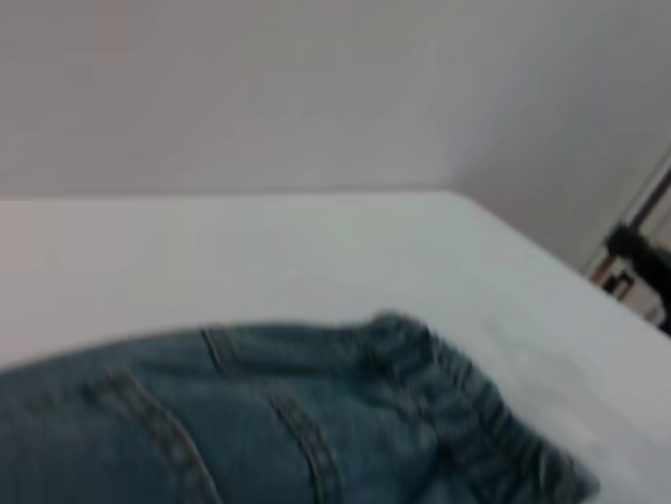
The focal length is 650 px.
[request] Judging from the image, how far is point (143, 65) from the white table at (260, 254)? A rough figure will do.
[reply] 15 cm
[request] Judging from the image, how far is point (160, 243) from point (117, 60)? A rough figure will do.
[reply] 12 cm
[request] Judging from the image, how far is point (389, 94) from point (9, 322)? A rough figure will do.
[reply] 36 cm
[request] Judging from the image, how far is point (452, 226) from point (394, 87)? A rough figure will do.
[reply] 17 cm
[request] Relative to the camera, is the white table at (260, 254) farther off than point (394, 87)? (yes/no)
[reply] no
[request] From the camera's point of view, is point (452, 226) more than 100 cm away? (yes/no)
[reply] no
